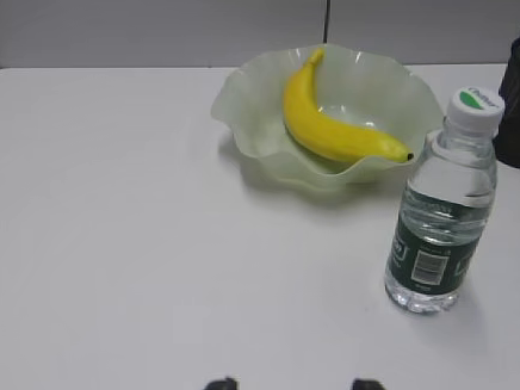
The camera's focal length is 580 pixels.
Q1. narrower than 2.6 cm, the bottle?
A1. No.

